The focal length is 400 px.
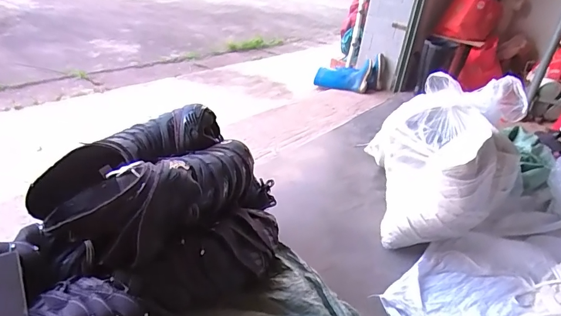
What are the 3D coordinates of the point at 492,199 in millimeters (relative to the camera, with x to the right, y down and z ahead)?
(657, 130, 1225)

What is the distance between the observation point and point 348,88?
97.61 inches

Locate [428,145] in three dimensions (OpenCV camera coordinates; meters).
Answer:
(0.460, -0.039, 1.229)

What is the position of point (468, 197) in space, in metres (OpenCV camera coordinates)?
(0.540, 0.114, 1.137)

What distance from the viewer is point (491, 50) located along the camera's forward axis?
2.529m

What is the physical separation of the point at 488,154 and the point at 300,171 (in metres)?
0.680

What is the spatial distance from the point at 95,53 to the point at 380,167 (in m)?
2.005

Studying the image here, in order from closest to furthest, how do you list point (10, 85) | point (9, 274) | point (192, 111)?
point (9, 274), point (192, 111), point (10, 85)

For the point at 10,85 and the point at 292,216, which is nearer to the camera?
the point at 292,216

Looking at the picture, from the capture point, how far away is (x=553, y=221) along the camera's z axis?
4.601ft

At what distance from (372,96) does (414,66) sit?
0.408 meters

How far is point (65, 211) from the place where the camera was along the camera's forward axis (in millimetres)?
827

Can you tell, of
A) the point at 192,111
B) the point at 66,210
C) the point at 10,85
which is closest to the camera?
the point at 66,210

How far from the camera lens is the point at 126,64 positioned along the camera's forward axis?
261.2 centimetres

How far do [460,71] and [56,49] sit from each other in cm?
259.2

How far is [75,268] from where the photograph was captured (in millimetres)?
830

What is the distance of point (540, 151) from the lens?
1.714 meters

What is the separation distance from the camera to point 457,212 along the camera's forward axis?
3.760ft

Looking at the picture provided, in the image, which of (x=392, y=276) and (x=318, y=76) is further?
(x=318, y=76)

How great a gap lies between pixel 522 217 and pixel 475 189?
0.431 meters

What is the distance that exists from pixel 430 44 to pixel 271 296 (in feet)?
5.962

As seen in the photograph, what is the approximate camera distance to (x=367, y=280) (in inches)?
42.68

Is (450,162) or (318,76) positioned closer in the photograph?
(450,162)
